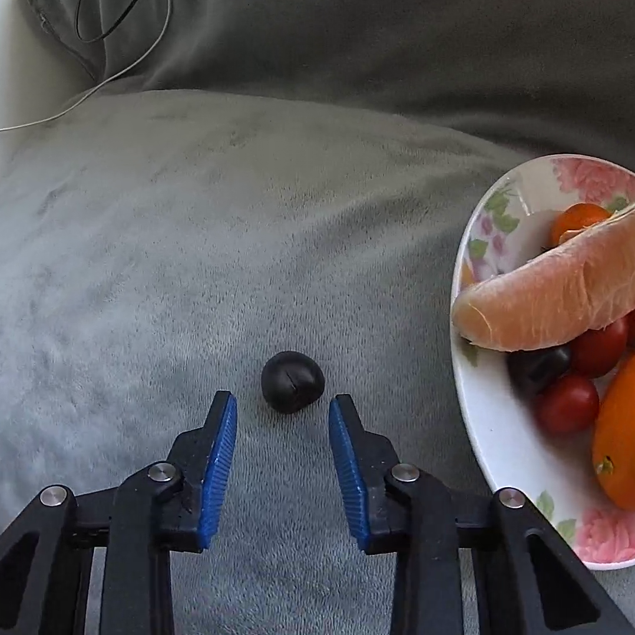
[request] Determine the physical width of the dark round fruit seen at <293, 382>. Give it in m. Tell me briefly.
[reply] Close to 0.023 m.
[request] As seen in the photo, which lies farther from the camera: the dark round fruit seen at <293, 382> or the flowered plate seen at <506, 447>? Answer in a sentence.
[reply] The dark round fruit is further away.
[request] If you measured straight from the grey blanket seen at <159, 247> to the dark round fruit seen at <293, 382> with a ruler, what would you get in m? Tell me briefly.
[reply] roughly 0.110 m
